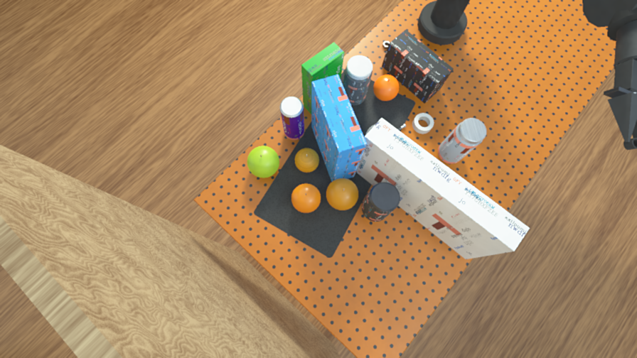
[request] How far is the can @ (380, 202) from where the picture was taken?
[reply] 71.4 cm.
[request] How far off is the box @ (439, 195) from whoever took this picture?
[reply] 64.5 cm.
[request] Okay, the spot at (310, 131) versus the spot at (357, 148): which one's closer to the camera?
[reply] The spot at (357, 148).
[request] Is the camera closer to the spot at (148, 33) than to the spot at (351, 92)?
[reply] No.
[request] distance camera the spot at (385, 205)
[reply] 71.2 cm.
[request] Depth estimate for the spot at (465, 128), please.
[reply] 74.8 cm.
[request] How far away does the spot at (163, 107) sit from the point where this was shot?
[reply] 184.6 cm.
